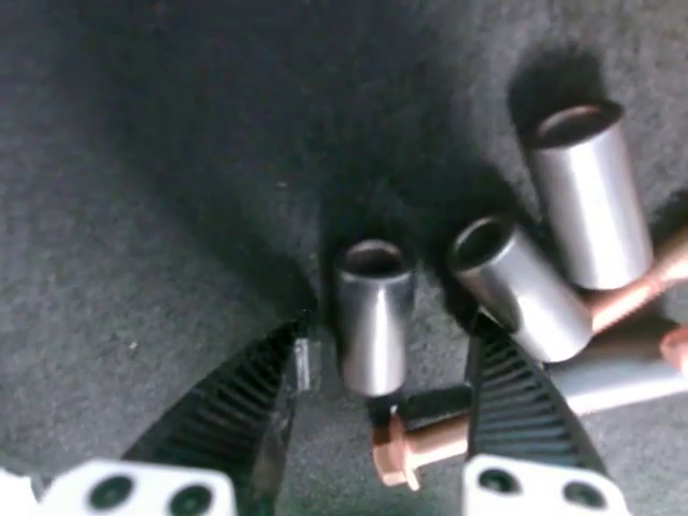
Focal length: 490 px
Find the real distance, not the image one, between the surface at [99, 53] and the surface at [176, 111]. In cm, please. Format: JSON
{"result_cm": 1.9}
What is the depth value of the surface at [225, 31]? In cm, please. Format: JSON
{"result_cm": 9.9}
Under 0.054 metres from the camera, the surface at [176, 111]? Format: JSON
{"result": false}
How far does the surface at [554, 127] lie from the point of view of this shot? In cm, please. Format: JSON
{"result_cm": 10.1}
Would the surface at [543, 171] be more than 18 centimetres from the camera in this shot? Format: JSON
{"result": false}
